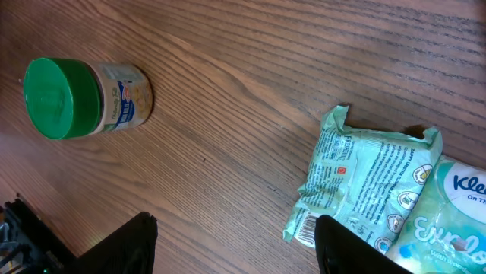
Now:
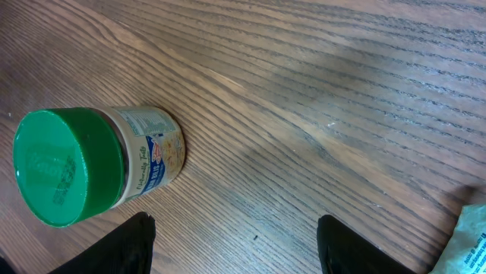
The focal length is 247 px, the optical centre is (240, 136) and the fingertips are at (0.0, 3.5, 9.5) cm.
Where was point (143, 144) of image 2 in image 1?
[115, 85]
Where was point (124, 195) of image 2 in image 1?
[102, 122]
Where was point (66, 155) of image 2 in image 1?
[58, 88]
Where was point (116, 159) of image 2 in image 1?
[94, 93]
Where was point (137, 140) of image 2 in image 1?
[110, 82]
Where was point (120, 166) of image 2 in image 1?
[96, 98]
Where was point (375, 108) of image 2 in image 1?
[276, 54]
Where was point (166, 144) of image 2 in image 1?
[135, 89]
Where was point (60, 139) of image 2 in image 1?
[54, 78]
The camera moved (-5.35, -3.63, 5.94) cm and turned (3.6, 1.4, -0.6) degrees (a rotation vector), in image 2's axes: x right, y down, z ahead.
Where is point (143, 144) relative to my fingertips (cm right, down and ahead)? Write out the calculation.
Match in image 1: (115, 85)
Lens distortion: small
With the camera's turn undone = (115, 85) rotated by (-3.6, -1.4, 0.6) degrees = (109, 99)
Disparity in y = 99 − 144 = -45 px
Pixels from centre = 99 − 136 = -37 px
Depth = (focal length × move down − pixels from centre × move ahead) ÷ disparity = (247 × (-3.63) − (-37) × 5.94) ÷ (-45) = (-896.61 − (-219.78)) ÷ (-45) = -676.83 ÷ (-45) = 15.0 cm
Right of the camera = (x − centre x) × depth ÷ focal length = (143 − 240) × 15.0 ÷ 247 = -5.9 cm
Down from the camera = (y − centre y) × depth ÷ focal length = (144 − 136) × 15.0 ÷ 247 = 0.5 cm
From the fingertips = (right, down, depth) − fingertips = (-5.9, 0.5, 15.0) − (0.0, 3.5, 9.5) = (-5.9, -3.0, 5.5) cm
Would closing now pinch that exact spot? no
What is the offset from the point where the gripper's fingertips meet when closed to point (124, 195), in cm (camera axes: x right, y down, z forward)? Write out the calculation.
Match in image 1: (102, 122)
Lens distortion: small
With the camera's turn undone = (102, 122) rotated by (-3.6, -1.4, 0.6) degrees = (94, 136)
Disparity in y = 136 − 195 = -59 px
Pixels from centre = 136 − 136 = 0 px
Depth = (focal length × move down − pixels from centre × move ahead) ÷ disparity = (247 × (-3.63) − 0 × 5.94) ÷ (-59) = (-896.61 − 0) ÷ (-59) = -896.61 ÷ (-59) = 15.2 cm
Right of the camera = (x − centre x) × depth ÷ focal length = (124 − 240) × 15.2 ÷ 247 = -7.1 cm
Down from the camera = (y − centre y) × depth ÷ focal length = (195 − 136) × 15.2 ÷ 247 = 3.6 cm
From the fingertips = (right, down, depth) − fingertips = (-7.1, 3.6, 15.2) − (0.0, 3.5, 9.5) = (-7.1, 0.1, 5.7) cm
Would closing now pinch that exact spot? no
